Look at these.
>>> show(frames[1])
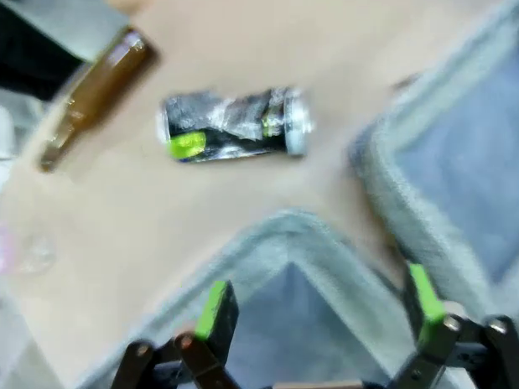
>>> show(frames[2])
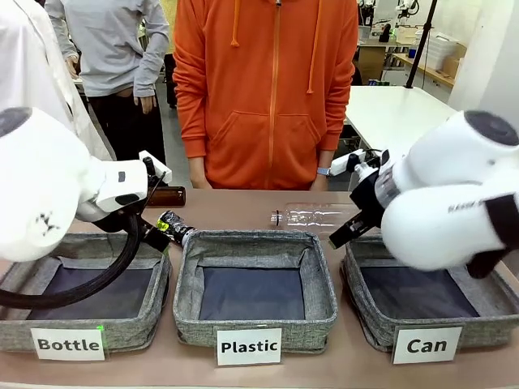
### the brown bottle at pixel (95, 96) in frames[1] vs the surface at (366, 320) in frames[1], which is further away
The brown bottle at pixel (95, 96) in frames[1]

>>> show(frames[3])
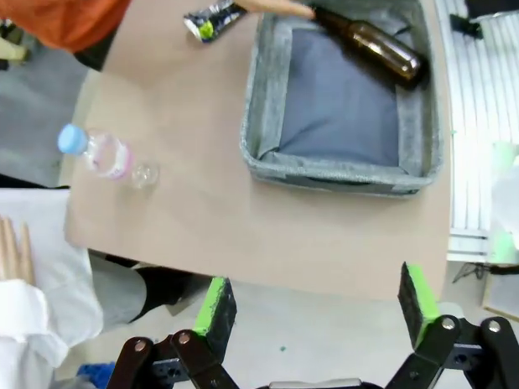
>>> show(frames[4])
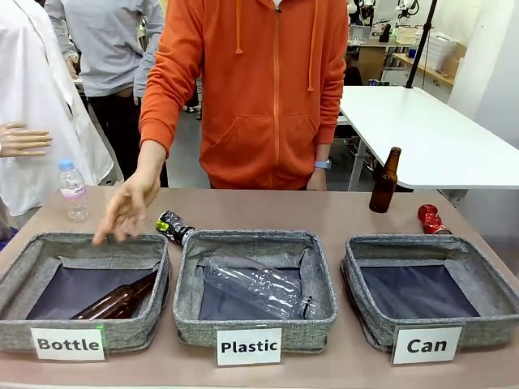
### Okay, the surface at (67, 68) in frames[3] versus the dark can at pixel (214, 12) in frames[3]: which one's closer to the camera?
The dark can at pixel (214, 12) in frames[3]

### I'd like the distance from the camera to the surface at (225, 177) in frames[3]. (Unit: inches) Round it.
16 inches

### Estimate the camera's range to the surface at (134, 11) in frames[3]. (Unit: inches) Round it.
20 inches

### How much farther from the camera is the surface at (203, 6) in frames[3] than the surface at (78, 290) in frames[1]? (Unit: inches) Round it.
7 inches

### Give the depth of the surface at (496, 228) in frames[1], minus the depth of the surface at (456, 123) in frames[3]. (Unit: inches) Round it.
-11 inches

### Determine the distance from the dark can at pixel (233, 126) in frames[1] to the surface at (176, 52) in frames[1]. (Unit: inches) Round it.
6 inches

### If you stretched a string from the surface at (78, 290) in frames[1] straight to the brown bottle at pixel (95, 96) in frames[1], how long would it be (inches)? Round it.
9 inches

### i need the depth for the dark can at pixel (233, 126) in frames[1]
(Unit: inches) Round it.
10 inches

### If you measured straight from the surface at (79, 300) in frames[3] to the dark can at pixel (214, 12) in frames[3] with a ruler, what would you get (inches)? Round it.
21 inches

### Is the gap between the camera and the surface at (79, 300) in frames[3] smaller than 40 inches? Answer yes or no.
Yes

